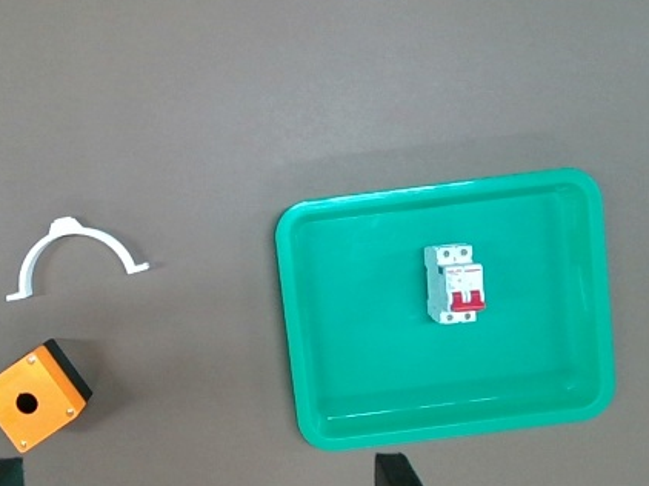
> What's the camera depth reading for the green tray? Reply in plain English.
The depth at the green tray is 62.3 cm.
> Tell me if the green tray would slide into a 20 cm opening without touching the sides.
no
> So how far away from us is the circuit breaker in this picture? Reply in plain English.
The depth of the circuit breaker is 56.8 cm.
